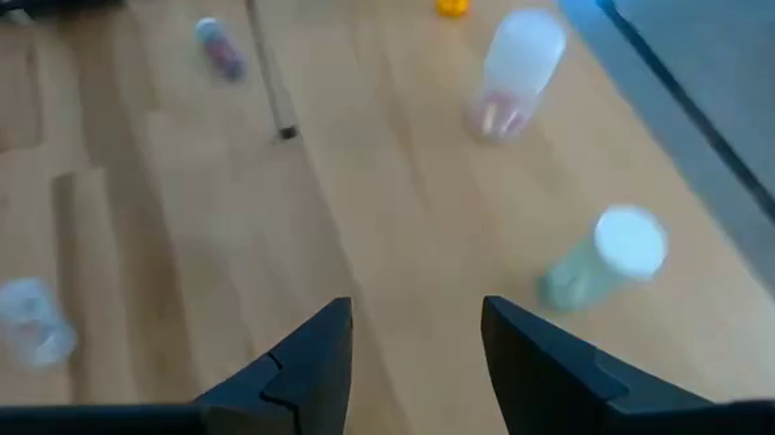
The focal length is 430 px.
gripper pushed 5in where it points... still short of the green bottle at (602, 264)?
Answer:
No.
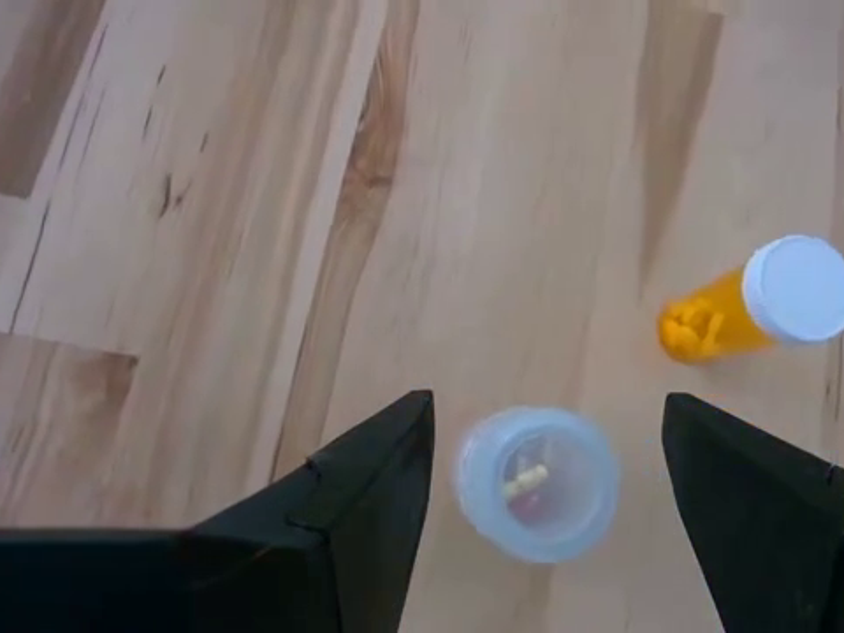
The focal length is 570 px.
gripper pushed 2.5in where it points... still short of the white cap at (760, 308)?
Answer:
No.
